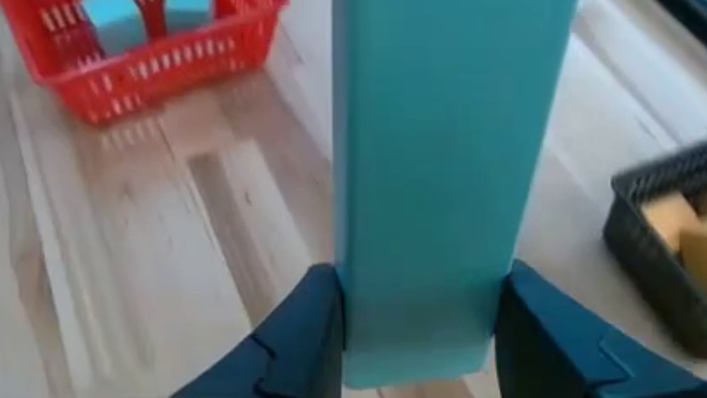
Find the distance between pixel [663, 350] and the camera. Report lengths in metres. Pixel [663, 350] is at a depth of 0.307 metres.
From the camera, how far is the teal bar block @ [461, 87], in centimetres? The teal bar block @ [461, 87] appears at a camera distance of 7.1 centimetres.
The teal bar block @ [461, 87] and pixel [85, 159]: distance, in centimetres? The teal bar block @ [461, 87] and pixel [85, 159] sit about 32.3 centimetres from each other.
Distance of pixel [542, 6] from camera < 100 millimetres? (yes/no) Yes.
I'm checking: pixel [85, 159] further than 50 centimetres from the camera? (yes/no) No.
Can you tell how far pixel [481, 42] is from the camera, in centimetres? Seen from the camera, pixel [481, 42] lies at a depth of 6.7 centimetres.
